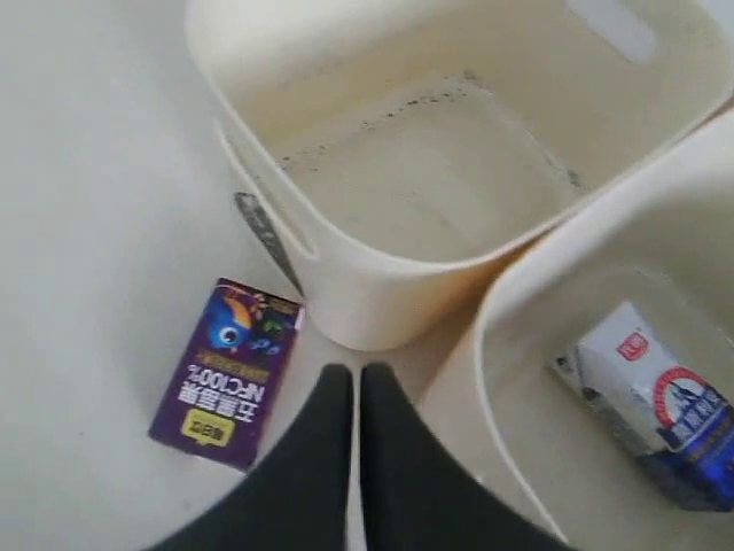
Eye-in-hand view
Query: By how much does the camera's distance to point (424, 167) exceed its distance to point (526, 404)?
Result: Roughly 7.4 centimeters farther from the camera.
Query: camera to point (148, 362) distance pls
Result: The depth is 31.0 centimeters.
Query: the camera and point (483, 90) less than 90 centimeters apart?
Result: Yes.
